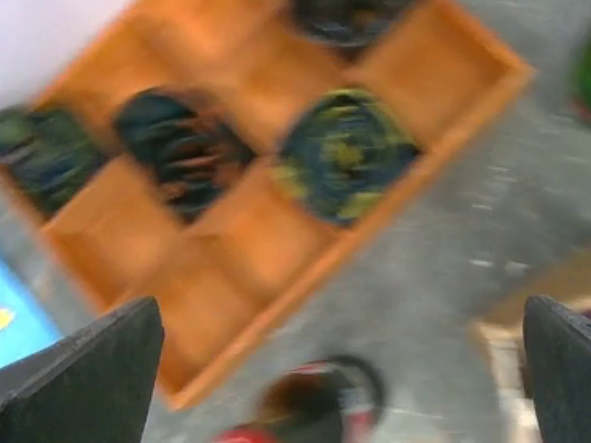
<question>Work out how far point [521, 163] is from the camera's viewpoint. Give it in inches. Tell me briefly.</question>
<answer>In camera coordinates, point [521, 163] has a depth of 17.9 inches.</answer>
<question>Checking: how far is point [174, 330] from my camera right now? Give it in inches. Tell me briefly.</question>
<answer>Point [174, 330] has a depth from the camera of 19.7 inches.</answer>
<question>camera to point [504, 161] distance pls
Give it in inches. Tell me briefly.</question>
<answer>The picture puts point [504, 161] at a depth of 18.0 inches.</answer>
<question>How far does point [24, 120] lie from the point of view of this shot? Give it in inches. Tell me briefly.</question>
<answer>The camera sees point [24, 120] at a depth of 19.1 inches.</answer>
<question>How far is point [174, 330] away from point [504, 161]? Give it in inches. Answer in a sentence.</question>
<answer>A string stretched from point [174, 330] to point [504, 161] would measure 11.3 inches.</answer>
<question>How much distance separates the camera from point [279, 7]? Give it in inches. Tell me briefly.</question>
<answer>The camera sees point [279, 7] at a depth of 18.4 inches.</answer>
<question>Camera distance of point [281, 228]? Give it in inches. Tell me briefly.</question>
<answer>The camera sees point [281, 228] at a depth of 19.3 inches.</answer>
